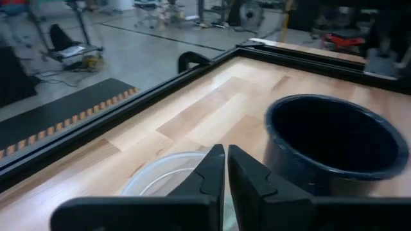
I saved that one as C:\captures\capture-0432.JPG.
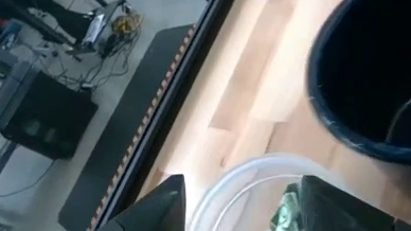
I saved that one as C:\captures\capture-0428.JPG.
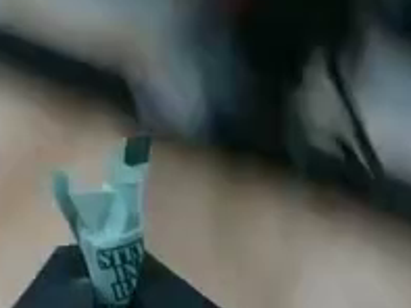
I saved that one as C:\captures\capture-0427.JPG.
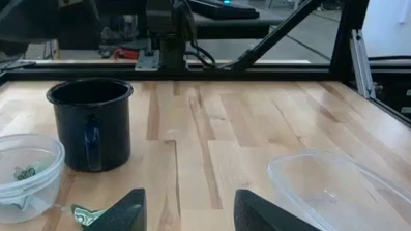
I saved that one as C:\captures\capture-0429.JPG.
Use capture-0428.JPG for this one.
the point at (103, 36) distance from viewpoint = 3271 millimeters.
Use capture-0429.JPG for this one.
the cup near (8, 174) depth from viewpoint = 366 millimeters.
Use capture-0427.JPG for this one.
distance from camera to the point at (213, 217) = 428 millimeters.
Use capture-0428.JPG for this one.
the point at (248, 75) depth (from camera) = 336 millimeters.
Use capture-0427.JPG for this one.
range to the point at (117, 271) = 95 millimeters.
